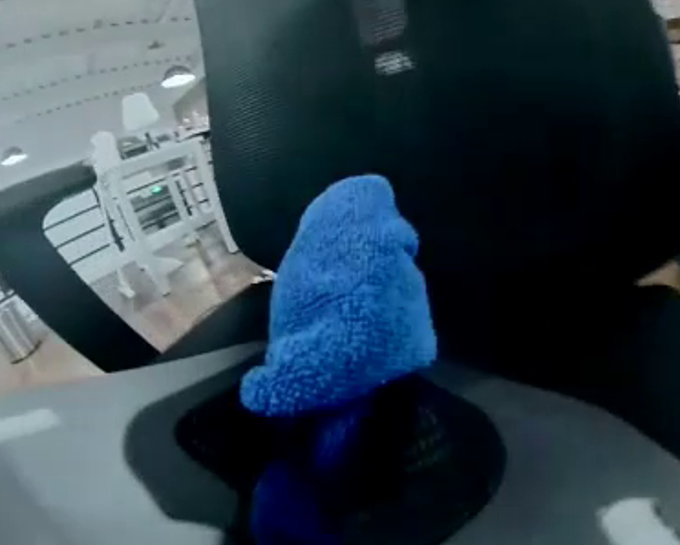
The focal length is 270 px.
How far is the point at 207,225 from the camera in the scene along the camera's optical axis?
2265mm

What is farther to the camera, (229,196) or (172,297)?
(172,297)

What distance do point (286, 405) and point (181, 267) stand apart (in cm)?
191.3

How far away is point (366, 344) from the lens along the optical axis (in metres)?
0.078

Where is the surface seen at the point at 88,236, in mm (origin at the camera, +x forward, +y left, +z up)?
(1790, 2083, 190)

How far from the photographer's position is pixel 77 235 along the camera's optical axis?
67.72 inches

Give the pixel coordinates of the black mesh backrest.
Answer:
[463, 21]

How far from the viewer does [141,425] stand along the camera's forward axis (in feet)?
0.176

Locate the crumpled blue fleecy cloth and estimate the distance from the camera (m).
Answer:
(344, 302), 0.082 m

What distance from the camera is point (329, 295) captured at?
84 millimetres

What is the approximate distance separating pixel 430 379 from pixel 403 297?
26 millimetres

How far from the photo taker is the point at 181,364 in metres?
0.080

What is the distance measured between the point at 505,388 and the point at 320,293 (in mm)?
60

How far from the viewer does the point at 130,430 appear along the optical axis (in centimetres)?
5.1

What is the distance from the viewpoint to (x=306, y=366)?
0.077m

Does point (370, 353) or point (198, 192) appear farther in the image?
point (198, 192)

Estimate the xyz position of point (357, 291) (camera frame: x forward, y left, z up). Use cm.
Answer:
(8.2, -0.5, -0.6)

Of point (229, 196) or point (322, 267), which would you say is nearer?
point (322, 267)

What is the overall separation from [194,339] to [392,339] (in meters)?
0.261
